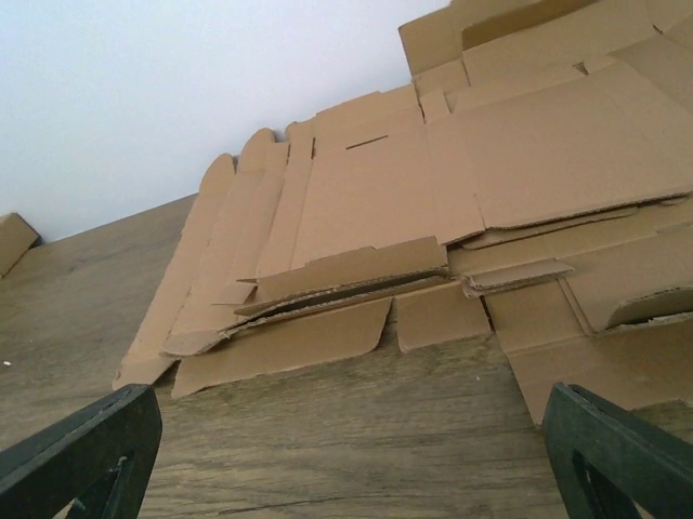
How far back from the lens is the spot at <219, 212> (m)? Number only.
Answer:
0.496
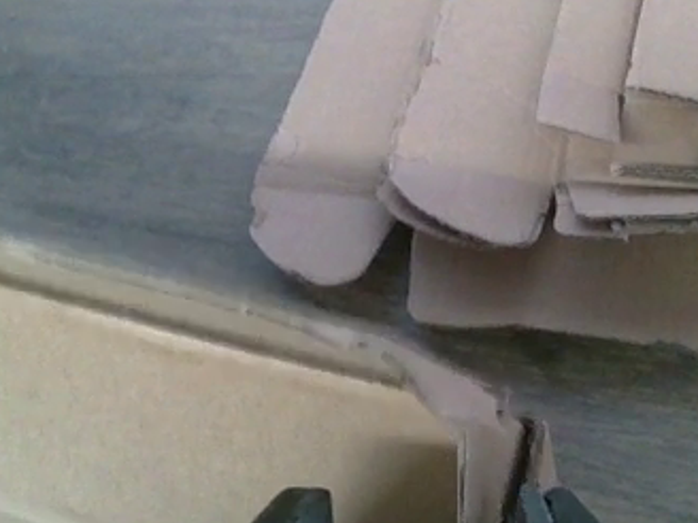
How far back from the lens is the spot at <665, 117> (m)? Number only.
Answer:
0.263
